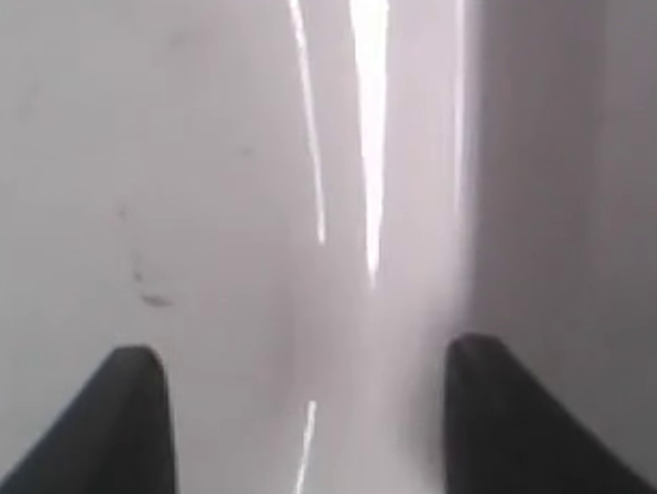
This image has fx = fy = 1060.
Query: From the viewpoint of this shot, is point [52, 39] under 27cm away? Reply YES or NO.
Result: YES.
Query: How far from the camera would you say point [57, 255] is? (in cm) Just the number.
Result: 15.4
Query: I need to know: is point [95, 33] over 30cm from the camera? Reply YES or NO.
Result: NO.
